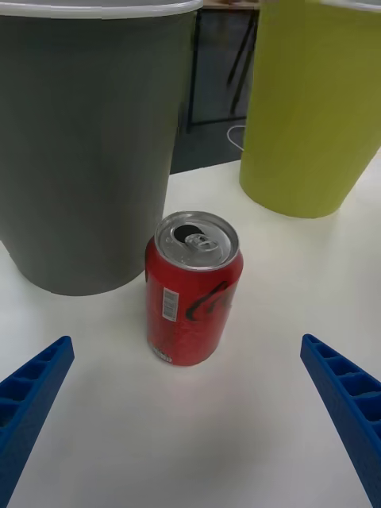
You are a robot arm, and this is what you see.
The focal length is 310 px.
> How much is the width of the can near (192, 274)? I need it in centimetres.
5.7 centimetres
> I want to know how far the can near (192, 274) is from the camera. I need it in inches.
7.1 inches
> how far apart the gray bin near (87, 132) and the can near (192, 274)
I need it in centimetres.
10.2 centimetres
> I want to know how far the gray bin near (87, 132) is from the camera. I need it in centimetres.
18.0 centimetres
